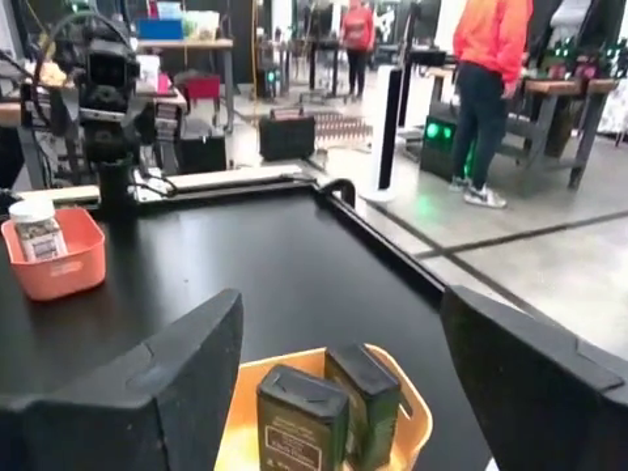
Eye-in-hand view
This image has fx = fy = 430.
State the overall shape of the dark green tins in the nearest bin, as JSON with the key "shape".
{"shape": "rectangular box"}

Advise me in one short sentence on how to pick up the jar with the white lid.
Grip it gently around its sides and lift it straight up out of its basket.

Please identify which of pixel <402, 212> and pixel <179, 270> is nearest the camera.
Pixel <179, 270>

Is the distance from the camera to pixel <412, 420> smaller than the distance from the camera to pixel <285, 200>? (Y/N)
Y

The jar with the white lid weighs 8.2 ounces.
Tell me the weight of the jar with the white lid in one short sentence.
The jar weighs 8.2 ounces.

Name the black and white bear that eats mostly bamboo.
The giant panda

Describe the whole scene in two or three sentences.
A black table stands in a busy workshop, with a yellow-orange bin holding two dark green tins near the gripper and a coral basket holding a jar on the left. A robot arm is mounted at the far left edge of the table. Behind it are workbenches, assorted equipment and people in bright red or orange tops.

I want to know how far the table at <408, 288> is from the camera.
Roughly 59.8 cm

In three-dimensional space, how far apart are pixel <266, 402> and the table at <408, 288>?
Roughly 33.6 cm

